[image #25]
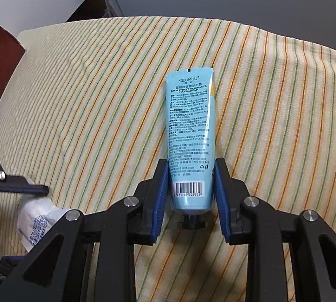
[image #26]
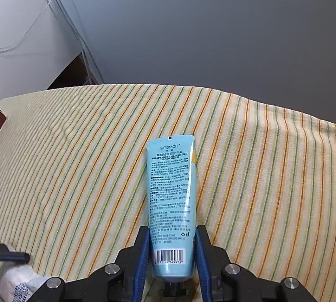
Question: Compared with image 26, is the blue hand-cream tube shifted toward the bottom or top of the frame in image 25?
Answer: top

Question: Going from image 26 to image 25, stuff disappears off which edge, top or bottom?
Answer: top

